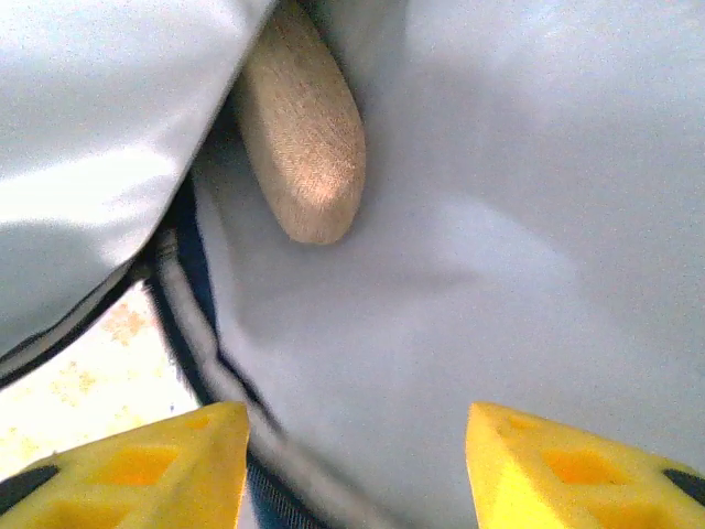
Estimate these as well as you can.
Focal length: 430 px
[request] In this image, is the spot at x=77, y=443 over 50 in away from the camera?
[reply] no
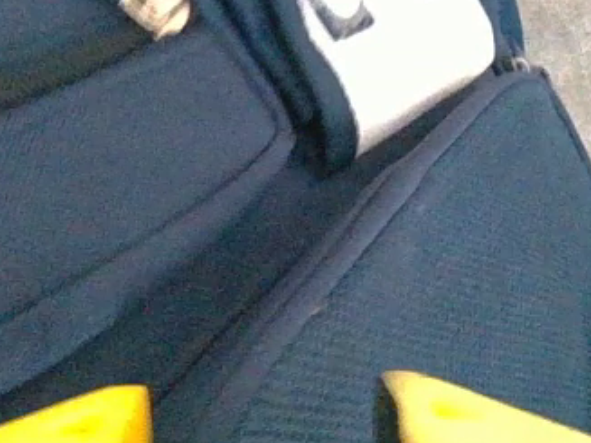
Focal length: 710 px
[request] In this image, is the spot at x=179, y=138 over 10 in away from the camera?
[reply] no
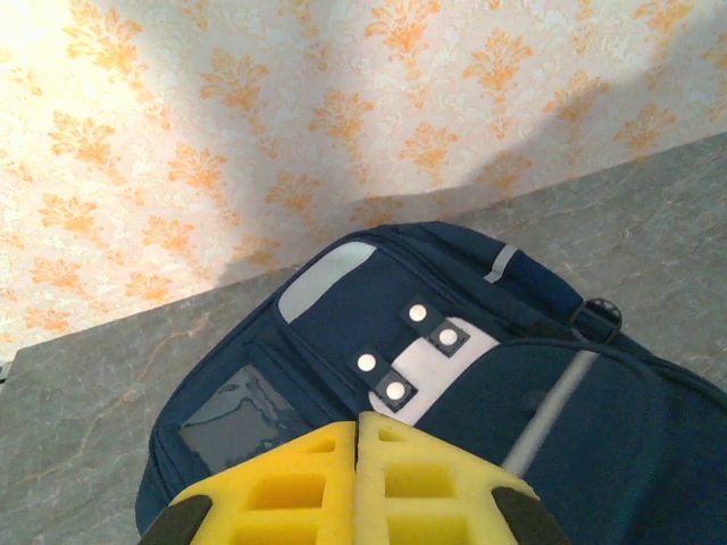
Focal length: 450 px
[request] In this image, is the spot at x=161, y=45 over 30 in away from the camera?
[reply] no
